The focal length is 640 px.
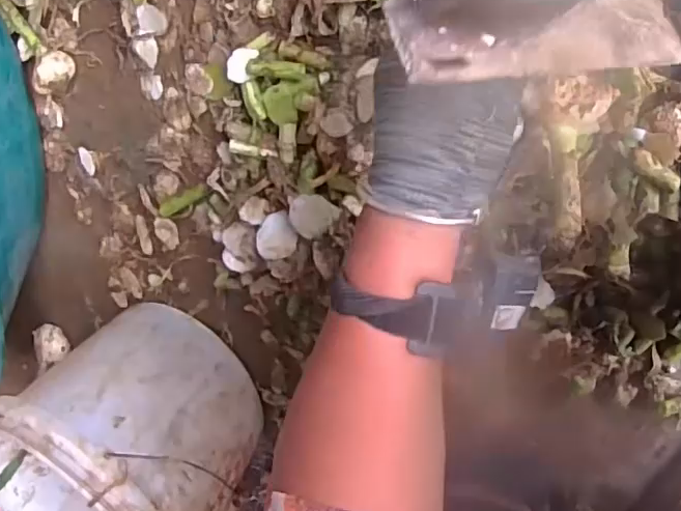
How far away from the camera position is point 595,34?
243 mm

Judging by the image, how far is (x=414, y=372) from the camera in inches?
11.71

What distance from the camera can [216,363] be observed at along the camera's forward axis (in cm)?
66.5

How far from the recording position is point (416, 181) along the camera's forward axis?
0.282 m

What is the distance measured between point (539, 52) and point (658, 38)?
0.199ft

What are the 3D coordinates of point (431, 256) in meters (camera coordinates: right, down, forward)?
(0.042, 0.000, 0.296)

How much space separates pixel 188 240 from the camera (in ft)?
2.131

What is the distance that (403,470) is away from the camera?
29.5cm

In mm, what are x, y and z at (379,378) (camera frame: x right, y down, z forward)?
(16, 55, 285)

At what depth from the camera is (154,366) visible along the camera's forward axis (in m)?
0.615

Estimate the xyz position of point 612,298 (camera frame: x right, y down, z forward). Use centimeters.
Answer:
(22.5, 3.8, 49.7)

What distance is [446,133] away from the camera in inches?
10.88

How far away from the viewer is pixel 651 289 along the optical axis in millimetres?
490
